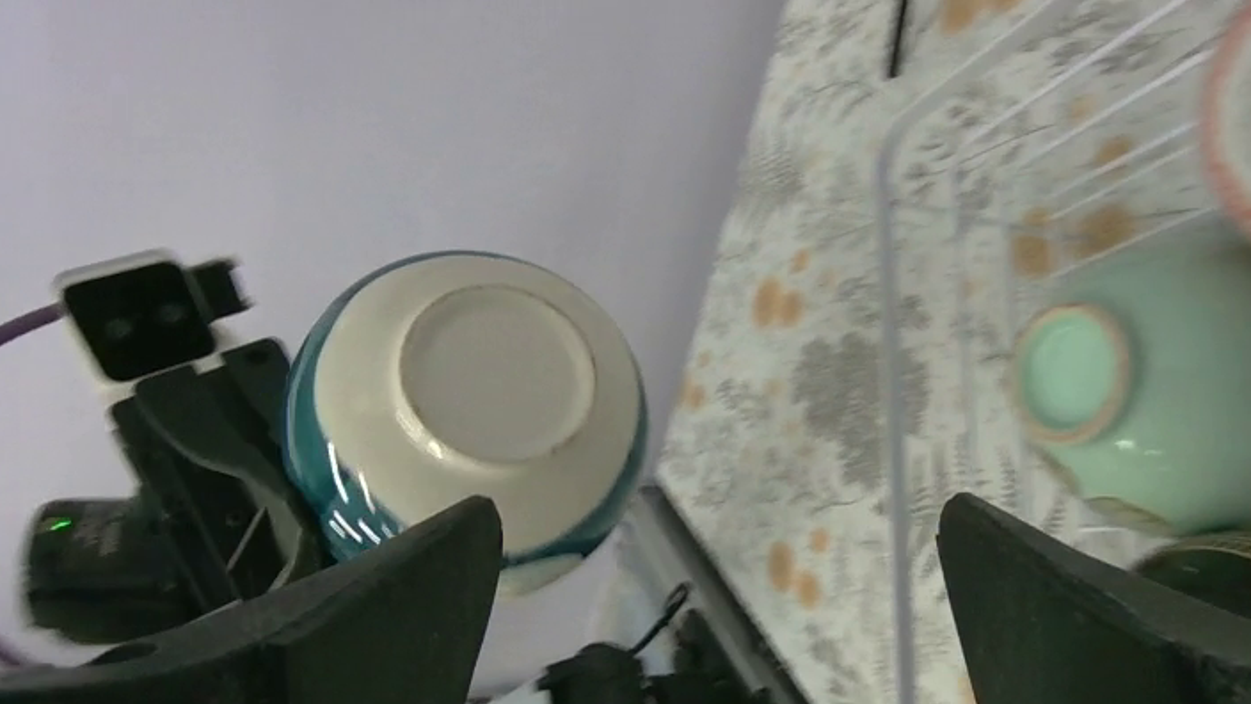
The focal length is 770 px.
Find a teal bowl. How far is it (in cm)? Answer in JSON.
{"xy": [462, 381], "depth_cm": 21.0}
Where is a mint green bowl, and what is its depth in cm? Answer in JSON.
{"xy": [1179, 352], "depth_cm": 25.4}
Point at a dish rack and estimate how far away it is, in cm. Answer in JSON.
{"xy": [1038, 175], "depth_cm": 40.9}
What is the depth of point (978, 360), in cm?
43.3
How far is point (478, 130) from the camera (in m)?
0.667
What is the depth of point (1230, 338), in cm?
25.1
